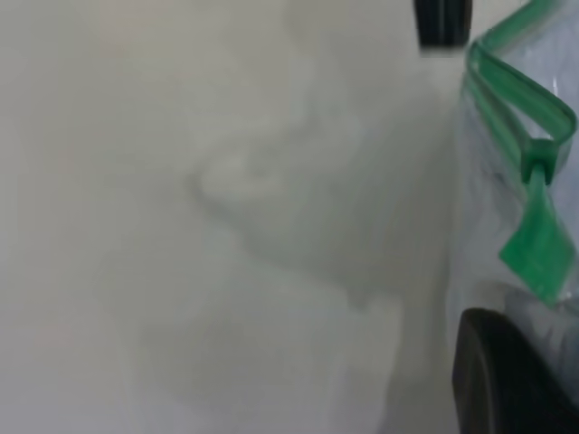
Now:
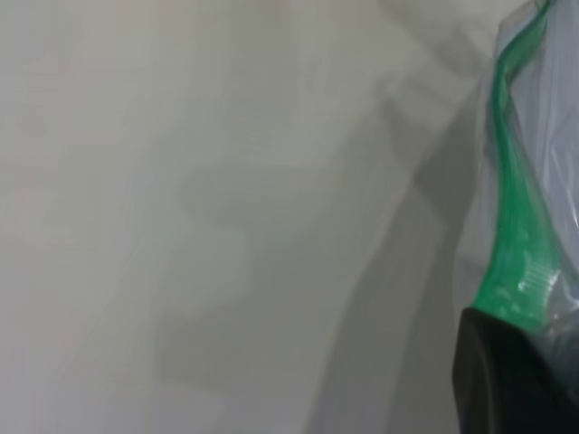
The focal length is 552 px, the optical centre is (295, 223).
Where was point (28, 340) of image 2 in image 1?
out of view
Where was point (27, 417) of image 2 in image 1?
out of view
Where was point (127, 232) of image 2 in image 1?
out of view
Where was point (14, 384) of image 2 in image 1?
out of view
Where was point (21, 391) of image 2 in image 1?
out of view
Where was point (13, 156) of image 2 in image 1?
out of view
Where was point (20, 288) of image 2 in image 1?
out of view
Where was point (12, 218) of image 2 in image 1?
out of view
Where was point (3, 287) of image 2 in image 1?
out of view
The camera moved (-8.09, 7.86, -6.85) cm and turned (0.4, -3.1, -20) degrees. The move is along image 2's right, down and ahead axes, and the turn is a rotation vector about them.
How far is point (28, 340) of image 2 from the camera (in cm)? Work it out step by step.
In image 1: out of view, so can't triangulate
Estimated depth: about 25.7 cm
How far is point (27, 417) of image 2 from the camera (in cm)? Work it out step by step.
In image 1: out of view, so can't triangulate
Estimated depth: about 24.0 cm
